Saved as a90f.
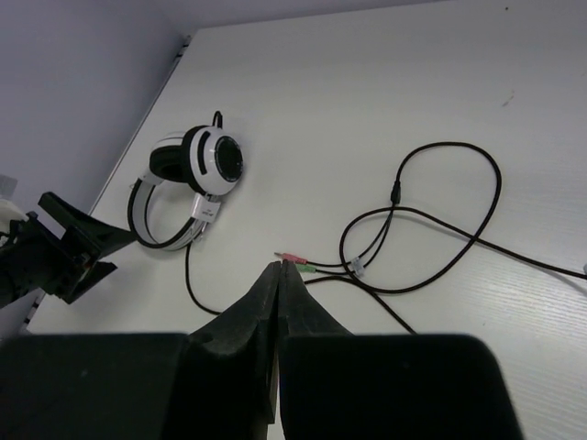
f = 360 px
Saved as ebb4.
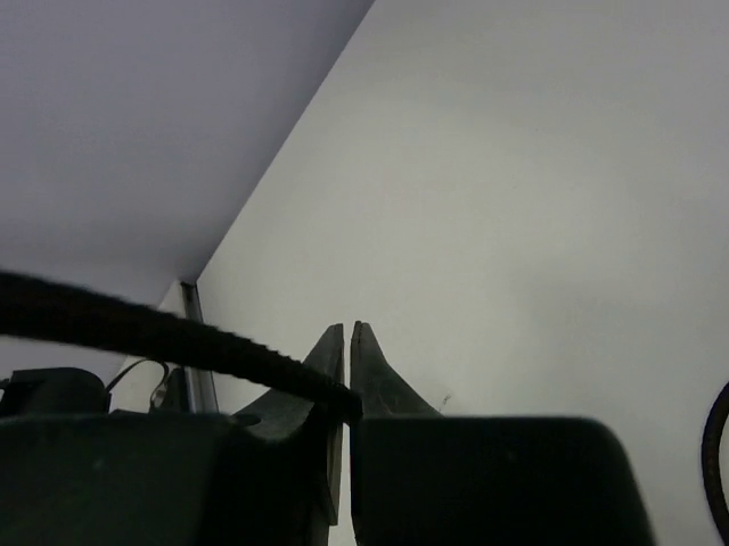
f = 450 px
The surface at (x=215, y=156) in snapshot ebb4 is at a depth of 60.6 cm.
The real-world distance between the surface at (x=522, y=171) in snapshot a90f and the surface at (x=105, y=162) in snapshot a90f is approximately 74.6 cm.
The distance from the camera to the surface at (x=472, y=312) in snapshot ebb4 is 24.1 cm.
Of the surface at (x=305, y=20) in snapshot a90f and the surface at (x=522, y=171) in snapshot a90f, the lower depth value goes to the surface at (x=522, y=171) in snapshot a90f.
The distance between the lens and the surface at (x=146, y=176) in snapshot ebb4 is 58.8 cm.
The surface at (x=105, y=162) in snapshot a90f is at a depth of 75.6 cm.
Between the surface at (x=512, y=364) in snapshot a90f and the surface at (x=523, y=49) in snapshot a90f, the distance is 37.9 cm.
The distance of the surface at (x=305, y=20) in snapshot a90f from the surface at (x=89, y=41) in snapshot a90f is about 41.6 cm.
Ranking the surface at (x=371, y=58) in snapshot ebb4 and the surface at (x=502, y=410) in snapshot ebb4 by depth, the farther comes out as the surface at (x=371, y=58) in snapshot ebb4.
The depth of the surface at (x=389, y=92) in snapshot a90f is 51.0 cm.
